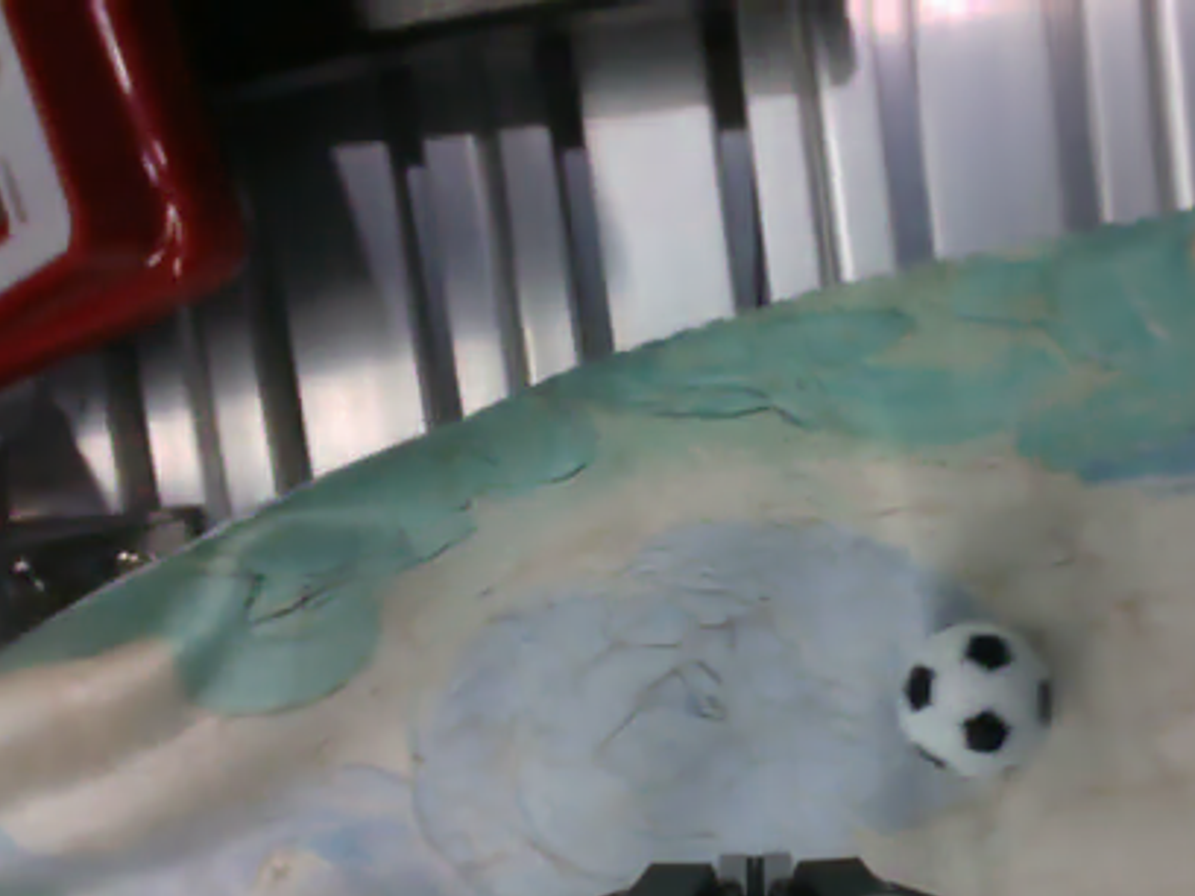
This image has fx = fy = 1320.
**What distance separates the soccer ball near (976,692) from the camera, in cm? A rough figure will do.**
31cm.

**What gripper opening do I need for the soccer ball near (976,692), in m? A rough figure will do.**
0.03m.

